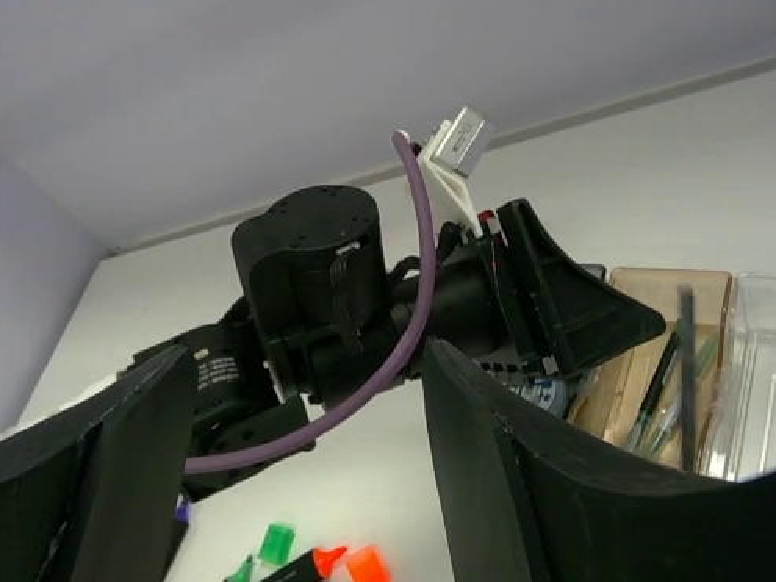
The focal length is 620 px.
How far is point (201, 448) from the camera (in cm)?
28.8
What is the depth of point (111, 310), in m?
0.939
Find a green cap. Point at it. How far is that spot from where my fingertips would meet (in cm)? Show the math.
Where the fingertips would meet: at (308, 355), depth ~ 14.9 cm
Green cap: at (280, 535), depth ~ 54.6 cm
Forward = object depth - fingertip depth = 54.6 - 14.9 = 39.7 cm
Right of the fingertips ~ -3.8 cm
Down from the fingertips ~ 21.1 cm
Total distance = sqrt(forward**2 + right**2 + down**2) = sqrt(39.7**2 + (-3.8)**2 + 21.1**2) = 45.1 cm
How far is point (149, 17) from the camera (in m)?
0.715
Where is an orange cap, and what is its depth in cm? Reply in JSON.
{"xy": [366, 568], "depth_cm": 48.1}
